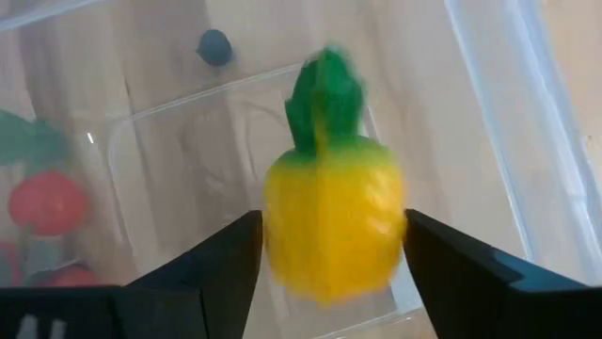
Input: How wide do my fingers need to spread to hold the small red fruit at x=49, y=203?
Output: Probably around 3 cm.
Input: I want the one farther from the camera, the small red fruit at x=49, y=203 or the toy pineapple at x=333, y=216.
Output: I'd go with the small red fruit.
Input: Measure the toy pineapple at x=333, y=216 to the small red fruit at x=49, y=203, straight line.
Output: approx 13 cm
